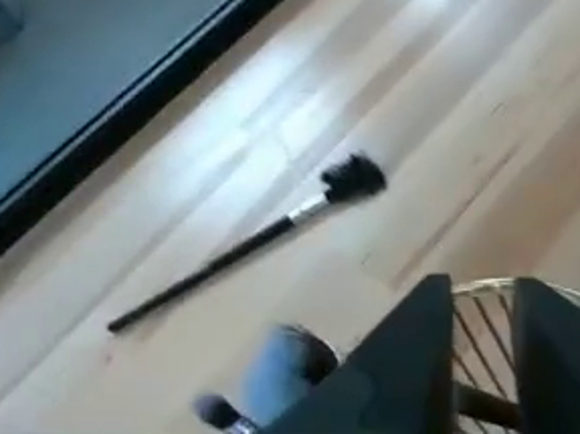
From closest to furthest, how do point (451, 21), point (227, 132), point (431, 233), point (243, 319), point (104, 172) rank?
point (431, 233) → point (243, 319) → point (451, 21) → point (227, 132) → point (104, 172)

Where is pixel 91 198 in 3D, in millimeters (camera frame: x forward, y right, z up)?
(409, -111, 11)

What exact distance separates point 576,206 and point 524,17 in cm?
12.9

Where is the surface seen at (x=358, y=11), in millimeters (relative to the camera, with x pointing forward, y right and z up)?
(399, 42, 127)

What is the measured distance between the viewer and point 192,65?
0.434 metres

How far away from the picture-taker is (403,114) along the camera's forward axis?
0.328 m

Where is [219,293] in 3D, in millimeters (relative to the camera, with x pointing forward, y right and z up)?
(316, -31, -35)

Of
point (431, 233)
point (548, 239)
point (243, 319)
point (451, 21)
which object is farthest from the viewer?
point (451, 21)

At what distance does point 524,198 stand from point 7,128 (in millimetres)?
2169

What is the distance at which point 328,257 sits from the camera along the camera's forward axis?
297 millimetres

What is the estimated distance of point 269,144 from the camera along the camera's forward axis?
0.363m

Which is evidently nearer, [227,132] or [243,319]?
[243,319]

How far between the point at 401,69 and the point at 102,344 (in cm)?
20.2

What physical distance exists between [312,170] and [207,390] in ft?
0.380

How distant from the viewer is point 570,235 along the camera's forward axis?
0.243 meters

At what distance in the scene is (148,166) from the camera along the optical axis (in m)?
0.402

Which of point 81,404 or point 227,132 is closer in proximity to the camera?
point 81,404

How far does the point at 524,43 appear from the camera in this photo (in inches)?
12.45

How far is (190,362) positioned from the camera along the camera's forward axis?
0.301 metres

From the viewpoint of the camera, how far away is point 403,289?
26.8 centimetres

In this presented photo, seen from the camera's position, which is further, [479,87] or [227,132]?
[227,132]

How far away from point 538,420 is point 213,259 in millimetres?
257

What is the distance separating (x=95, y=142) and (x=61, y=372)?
14.8cm
